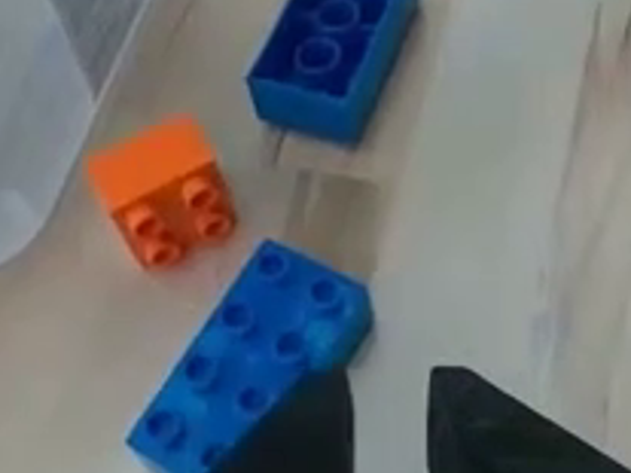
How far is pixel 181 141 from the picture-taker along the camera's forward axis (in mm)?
265

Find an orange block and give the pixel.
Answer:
[163,187]

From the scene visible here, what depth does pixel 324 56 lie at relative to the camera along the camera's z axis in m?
0.29

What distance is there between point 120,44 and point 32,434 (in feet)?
0.42

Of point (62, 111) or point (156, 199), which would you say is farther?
point (62, 111)

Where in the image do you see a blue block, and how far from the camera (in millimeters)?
(251, 355), 245 millimeters

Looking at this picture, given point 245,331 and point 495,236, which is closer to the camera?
point 245,331

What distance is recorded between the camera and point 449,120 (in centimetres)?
29.5

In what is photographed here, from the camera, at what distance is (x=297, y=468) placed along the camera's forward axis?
78mm

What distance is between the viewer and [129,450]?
25.6 cm

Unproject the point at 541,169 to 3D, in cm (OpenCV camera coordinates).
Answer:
(6.4, -1.9, 28.3)

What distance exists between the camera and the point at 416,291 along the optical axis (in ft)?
0.88

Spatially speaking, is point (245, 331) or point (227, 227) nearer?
point (245, 331)

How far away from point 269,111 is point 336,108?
0.02 meters

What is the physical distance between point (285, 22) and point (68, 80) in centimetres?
6.6

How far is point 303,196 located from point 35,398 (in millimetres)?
94

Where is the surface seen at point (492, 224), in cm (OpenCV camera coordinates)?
(4.9, -0.3, 27.6)

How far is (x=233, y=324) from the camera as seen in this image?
249mm

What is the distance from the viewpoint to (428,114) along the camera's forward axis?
0.977 ft
